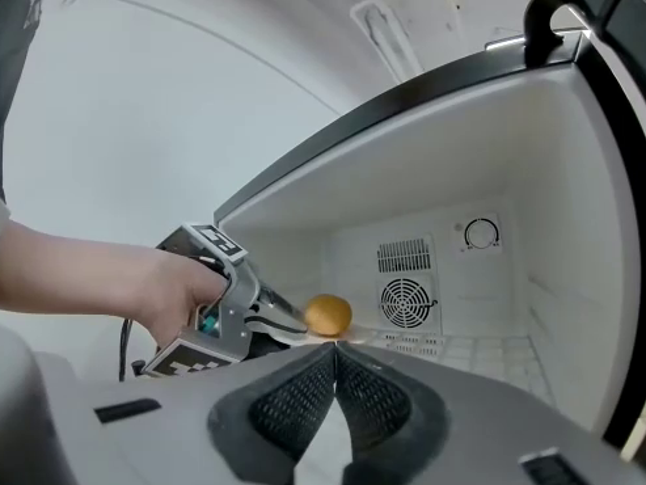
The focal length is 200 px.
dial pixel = x=482, y=235
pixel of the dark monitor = not in the image
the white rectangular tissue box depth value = not found
